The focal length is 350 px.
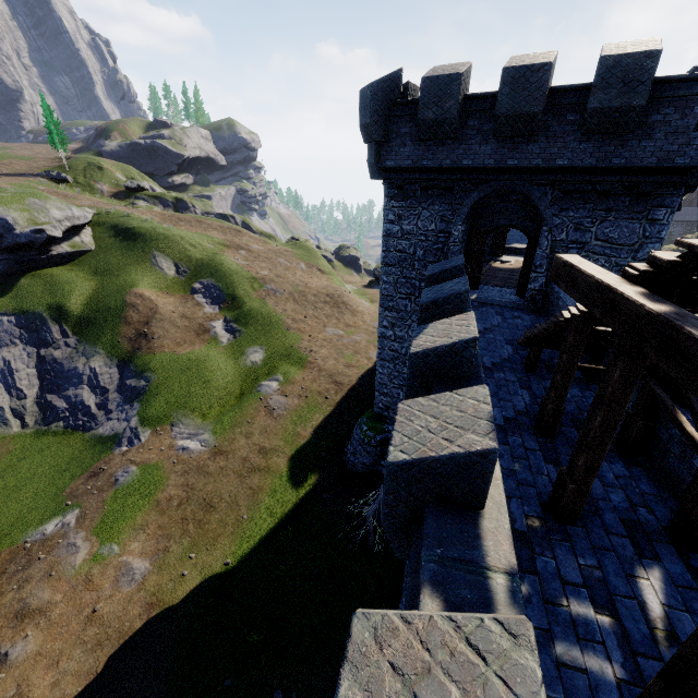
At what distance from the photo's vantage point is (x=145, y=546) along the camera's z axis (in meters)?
16.8

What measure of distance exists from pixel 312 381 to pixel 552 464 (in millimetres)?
21755

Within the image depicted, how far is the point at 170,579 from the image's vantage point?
15406 millimetres

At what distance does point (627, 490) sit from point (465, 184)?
37.0ft

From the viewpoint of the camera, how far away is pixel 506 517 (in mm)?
4164

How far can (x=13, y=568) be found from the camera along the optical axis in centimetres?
1720

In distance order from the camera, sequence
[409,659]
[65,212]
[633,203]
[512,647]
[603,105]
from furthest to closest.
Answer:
[65,212] > [633,203] > [603,105] > [409,659] > [512,647]

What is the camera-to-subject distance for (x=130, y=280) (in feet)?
120

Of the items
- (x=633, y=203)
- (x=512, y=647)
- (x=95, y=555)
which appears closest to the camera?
(x=512, y=647)

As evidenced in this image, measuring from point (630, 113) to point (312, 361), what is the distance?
23.8m

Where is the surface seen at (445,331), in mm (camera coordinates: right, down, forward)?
(1979, -369, 7156)

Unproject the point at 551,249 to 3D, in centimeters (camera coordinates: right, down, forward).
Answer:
(732, -361, 1263)

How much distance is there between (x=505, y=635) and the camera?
232 centimetres

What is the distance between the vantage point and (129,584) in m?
15.3

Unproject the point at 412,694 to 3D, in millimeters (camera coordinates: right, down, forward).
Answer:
(408, 2210, 2234)

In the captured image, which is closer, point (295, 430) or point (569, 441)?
point (569, 441)

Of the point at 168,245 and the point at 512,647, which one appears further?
the point at 168,245

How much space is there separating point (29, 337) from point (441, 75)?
127ft

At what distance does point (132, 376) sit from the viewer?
96.9 ft

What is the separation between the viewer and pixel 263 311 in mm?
35781

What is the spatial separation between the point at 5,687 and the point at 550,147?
85.5ft

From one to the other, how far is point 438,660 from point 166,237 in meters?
47.7

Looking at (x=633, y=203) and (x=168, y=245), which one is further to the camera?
(x=168, y=245)
